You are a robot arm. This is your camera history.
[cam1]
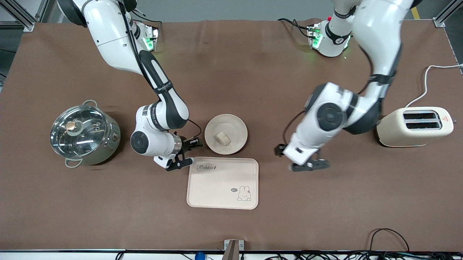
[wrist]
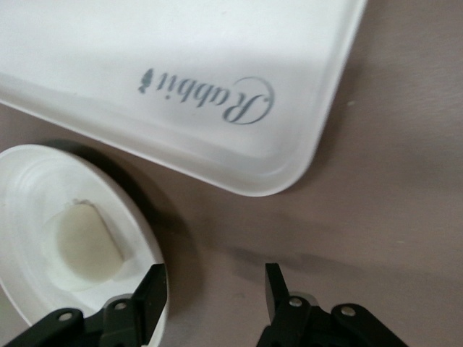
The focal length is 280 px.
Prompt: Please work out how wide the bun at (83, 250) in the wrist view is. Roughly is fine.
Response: 2 in

